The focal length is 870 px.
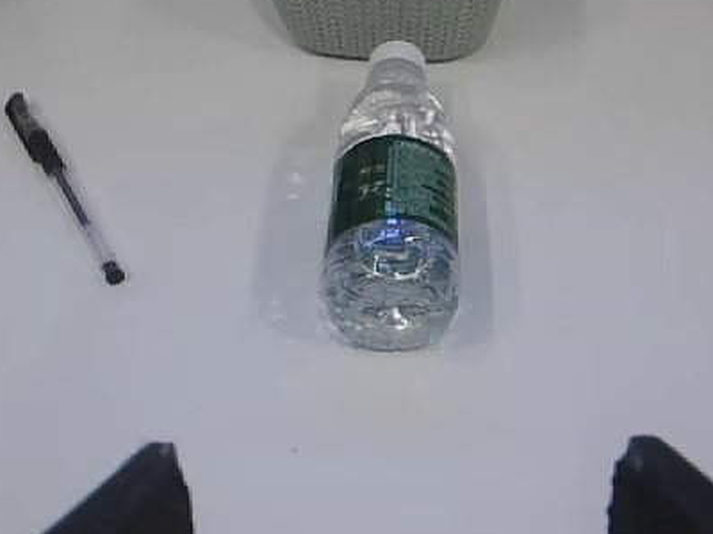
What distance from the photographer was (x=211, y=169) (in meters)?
0.477

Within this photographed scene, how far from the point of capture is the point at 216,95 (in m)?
0.517

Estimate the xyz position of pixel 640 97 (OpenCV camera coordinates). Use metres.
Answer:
(0.167, -0.100, 0.511)

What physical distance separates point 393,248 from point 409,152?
0.056 m

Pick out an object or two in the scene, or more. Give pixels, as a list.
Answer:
- water bottle [394,200]

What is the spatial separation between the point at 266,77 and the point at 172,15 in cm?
8.8

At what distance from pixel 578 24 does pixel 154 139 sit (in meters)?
0.274

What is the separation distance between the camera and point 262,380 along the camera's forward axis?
39.1 centimetres

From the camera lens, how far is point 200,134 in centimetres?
49.5

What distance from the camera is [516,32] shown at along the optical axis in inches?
21.67

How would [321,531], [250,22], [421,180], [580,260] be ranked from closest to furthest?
[321,531] < [421,180] < [580,260] < [250,22]

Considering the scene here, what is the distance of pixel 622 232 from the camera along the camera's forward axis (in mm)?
443

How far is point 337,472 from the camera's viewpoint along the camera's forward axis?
36.2 centimetres

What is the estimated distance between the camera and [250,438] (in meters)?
0.372

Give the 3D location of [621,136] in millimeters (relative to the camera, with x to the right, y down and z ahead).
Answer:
(149, -74, 489)

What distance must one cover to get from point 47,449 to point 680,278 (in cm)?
30.0

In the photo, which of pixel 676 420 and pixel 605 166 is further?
pixel 605 166

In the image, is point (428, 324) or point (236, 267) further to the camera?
point (236, 267)
